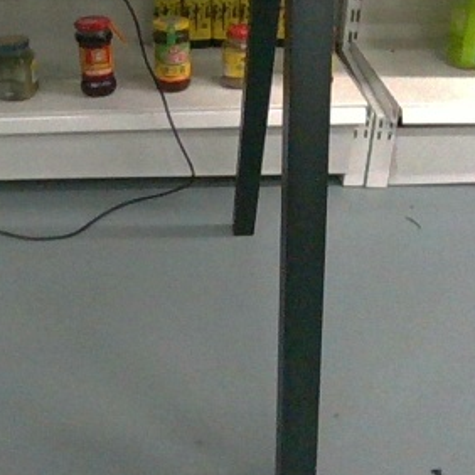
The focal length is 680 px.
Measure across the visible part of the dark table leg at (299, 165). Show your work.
True span ≈ 3.8 cm
Endpoints: (284, 165), (327, 166)
Span in pixels = sqrt((327 - 284)^2 + (166 - 165)^2) = 43 px
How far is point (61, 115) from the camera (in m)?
1.178
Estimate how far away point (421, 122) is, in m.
1.191
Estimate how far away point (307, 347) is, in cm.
63.2
